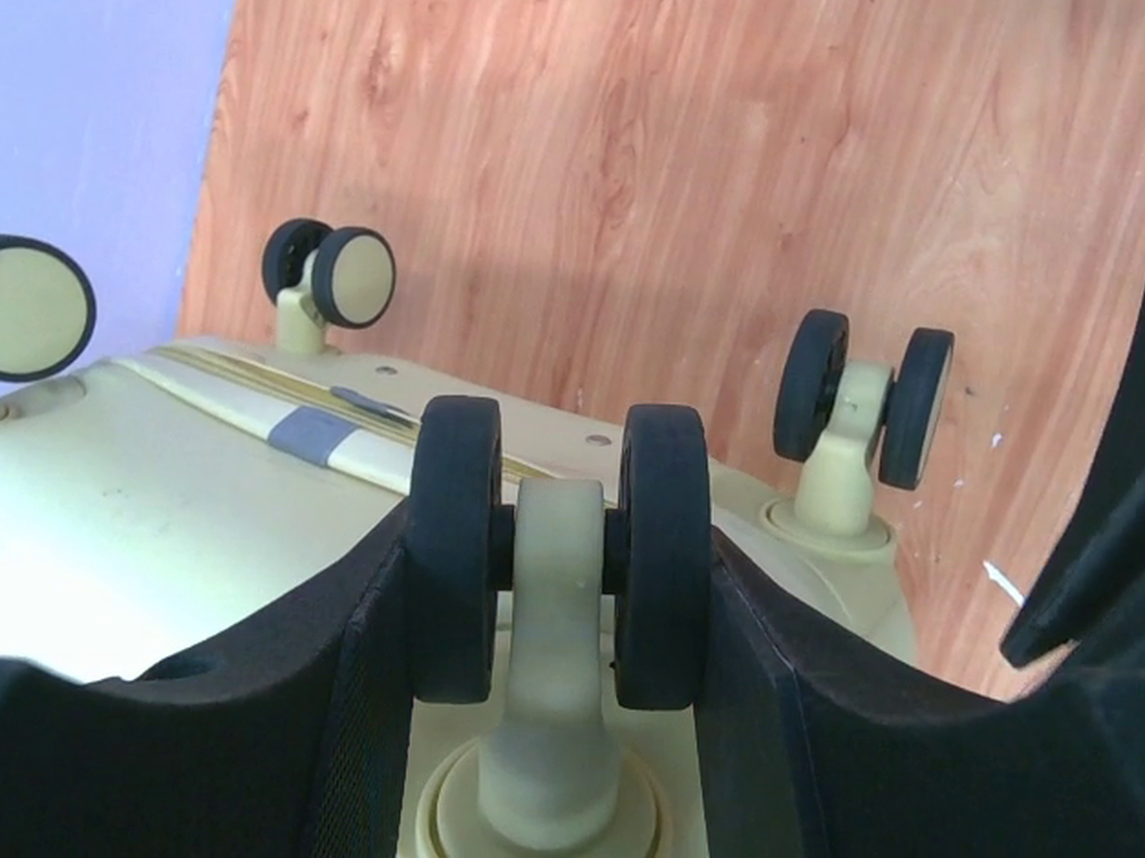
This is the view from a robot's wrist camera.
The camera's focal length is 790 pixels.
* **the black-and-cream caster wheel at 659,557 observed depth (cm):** 11.7
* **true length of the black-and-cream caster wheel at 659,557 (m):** 0.048
